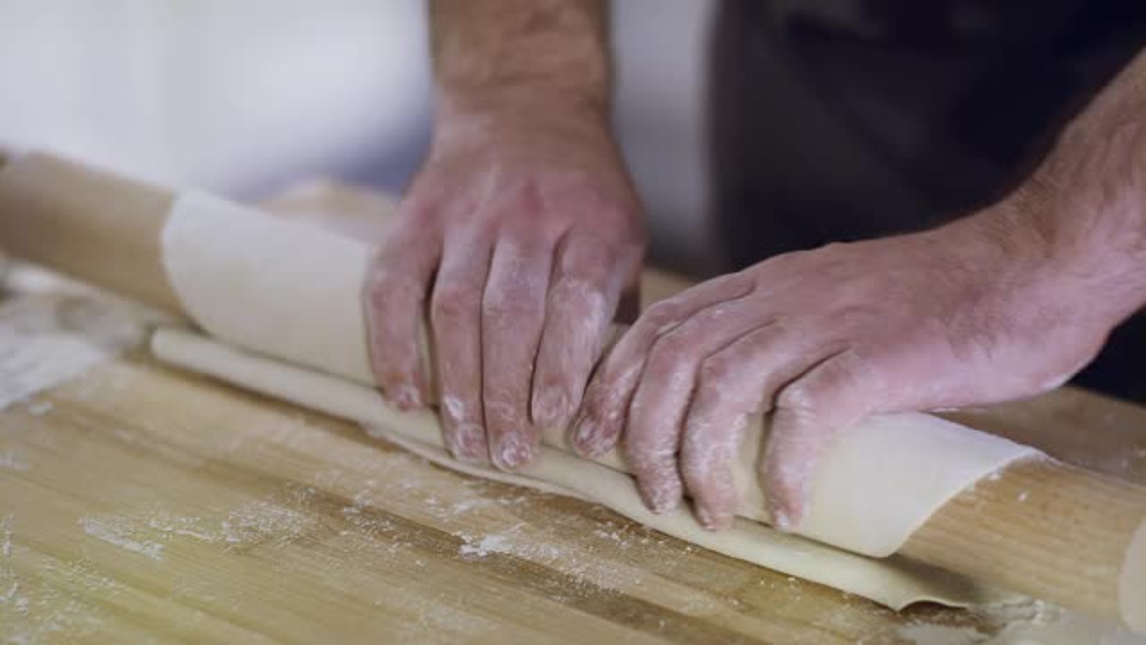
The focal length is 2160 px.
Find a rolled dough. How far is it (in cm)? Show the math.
Pixel: (328, 335)
Endpoints: (163, 249), (966, 486)
Size in pixels = sqrt((966 - 163)^2 + (486 - 249)^2) = 837 px
Physical size: about 36.0 cm
Distance = focal length * physical size / size in pixels = 2160 * 36.0 / 837 = 92.9 cm
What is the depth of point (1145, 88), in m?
0.818
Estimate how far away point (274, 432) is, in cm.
92.4
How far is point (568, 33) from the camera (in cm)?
103.4
